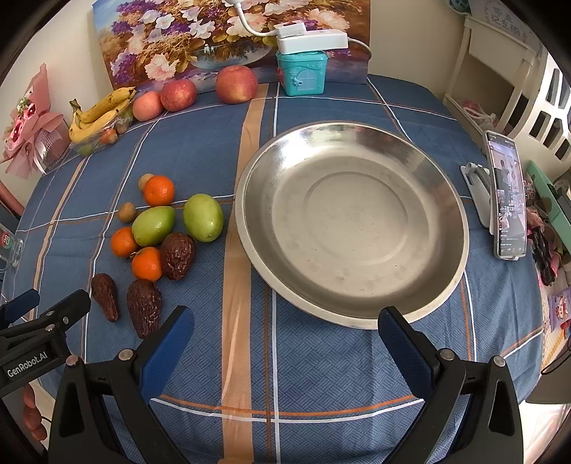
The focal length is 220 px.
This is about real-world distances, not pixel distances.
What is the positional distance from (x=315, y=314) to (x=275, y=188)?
136mm

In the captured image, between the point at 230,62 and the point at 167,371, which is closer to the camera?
the point at 167,371

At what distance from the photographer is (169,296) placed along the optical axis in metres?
0.18

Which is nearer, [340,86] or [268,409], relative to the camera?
[268,409]

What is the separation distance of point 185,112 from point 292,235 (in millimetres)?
328

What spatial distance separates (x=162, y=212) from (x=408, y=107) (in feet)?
1.43

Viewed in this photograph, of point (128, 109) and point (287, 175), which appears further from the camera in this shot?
point (128, 109)

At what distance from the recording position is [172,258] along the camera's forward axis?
174 mm

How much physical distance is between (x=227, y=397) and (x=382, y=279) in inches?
6.55

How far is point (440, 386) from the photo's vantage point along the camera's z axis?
0.04 meters

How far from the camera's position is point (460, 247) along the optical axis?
0.509 feet

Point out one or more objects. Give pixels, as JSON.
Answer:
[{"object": "empty steel plate", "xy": [352, 311]}, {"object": "stand", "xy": [480, 195]}]

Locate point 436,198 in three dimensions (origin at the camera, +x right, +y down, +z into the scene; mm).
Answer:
(168, -52, 196)

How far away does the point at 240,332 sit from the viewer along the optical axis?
16.7 cm

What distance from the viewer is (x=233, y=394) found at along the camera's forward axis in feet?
0.47

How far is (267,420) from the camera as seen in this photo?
0.13 metres

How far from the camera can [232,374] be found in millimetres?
151

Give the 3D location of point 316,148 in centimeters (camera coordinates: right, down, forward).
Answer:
(3.8, -11.4, 23.9)
